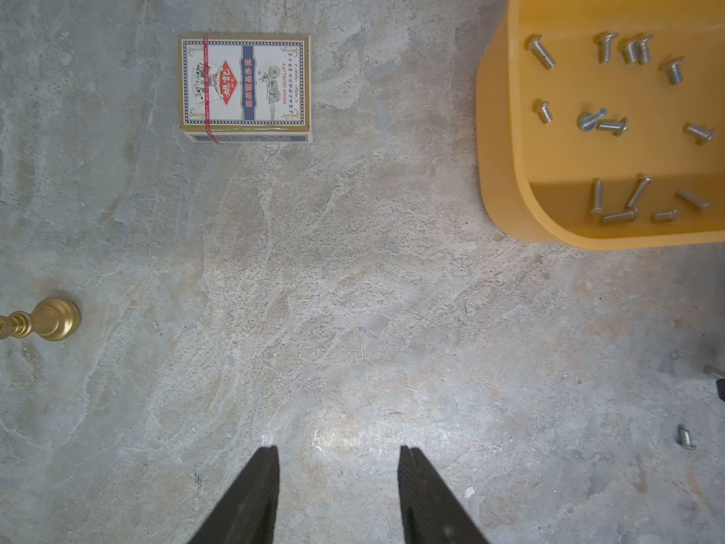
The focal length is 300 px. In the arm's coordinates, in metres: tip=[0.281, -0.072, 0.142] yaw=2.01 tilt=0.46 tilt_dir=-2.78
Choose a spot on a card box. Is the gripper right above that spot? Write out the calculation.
Card box: at (245, 85)
Spot straight below the gripper: (334, 354)
Gap right in the picture: about -0.058 m
Gap up in the picture: about 0.173 m
Picture right, in the arm's axes = (cos(yaw), sin(yaw)) = (cos(2.01), sin(2.01)) = (-0.425, 0.905)
Picture up, in the arm's axes = (-sin(yaw), cos(yaw)) = (-0.905, -0.425)
Move = gap right * picture right + gap up * picture up = -0.058 * (-0.425, 0.905) + 0.173 * (-0.905, -0.425) = (-0.132, -0.126) m
Target = tip + move = (0.281, -0.072) + (-0.132, -0.126) = (0.149, -0.198) m
Length of the move = sqrt((-0.132)^2 + (-0.126)^2) = 0.182 m
Lined up (within 0.02 m)? 0.182 >= 0.02, so no
